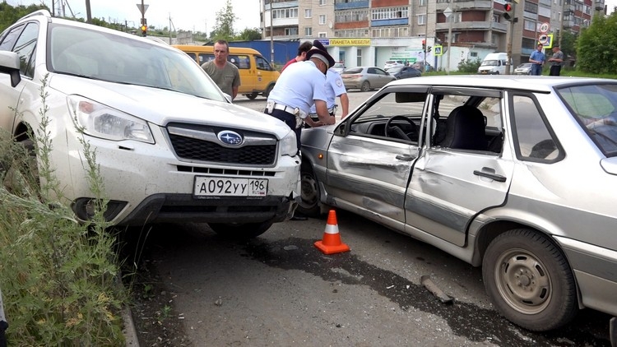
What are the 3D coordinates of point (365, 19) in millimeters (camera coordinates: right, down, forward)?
(8566, -23111, 72312)

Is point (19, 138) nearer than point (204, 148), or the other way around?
point (204, 148)

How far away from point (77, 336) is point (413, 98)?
3.26 m

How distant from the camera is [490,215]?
124 inches

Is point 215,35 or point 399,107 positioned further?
point 215,35

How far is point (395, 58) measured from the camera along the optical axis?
65250 millimetres

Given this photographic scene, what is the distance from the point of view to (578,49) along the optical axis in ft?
80.8

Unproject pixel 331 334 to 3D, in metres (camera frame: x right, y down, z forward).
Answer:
(0.14, 0.98, 2.94)

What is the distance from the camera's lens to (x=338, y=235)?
433 centimetres

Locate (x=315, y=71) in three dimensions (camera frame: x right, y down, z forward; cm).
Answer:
(8, -111, 528)

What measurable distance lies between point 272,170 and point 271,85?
58.1 ft

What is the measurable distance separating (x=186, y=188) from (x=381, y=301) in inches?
61.2

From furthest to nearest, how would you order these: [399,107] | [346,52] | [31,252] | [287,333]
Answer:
1. [346,52]
2. [399,107]
3. [287,333]
4. [31,252]

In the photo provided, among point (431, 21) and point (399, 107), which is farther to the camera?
point (431, 21)

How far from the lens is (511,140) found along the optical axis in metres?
3.17

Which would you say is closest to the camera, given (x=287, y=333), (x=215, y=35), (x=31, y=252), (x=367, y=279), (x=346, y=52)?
(x=31, y=252)

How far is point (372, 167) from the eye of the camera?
423 cm

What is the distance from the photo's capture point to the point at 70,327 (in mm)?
2227

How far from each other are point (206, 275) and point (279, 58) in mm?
48707

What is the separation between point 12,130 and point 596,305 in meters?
4.35

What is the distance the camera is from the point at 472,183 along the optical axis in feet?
10.8

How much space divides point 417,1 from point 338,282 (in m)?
71.4

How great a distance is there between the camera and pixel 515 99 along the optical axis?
10.7 ft
